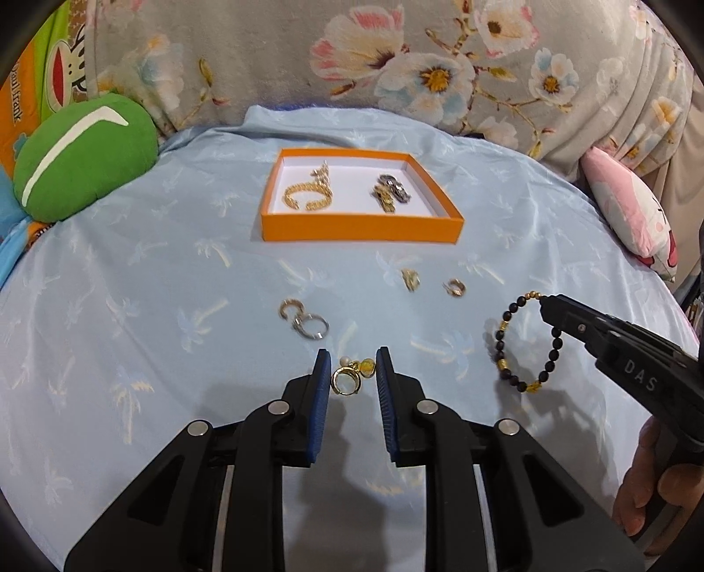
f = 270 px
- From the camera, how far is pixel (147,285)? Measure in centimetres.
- 19.3 cm
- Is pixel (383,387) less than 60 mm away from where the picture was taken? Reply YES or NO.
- NO
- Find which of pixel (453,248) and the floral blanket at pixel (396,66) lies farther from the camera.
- The floral blanket at pixel (396,66)
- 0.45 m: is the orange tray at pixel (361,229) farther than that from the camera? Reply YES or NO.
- NO
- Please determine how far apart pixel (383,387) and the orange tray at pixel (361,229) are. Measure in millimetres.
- 185 mm
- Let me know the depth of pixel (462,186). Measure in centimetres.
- 38.7 cm
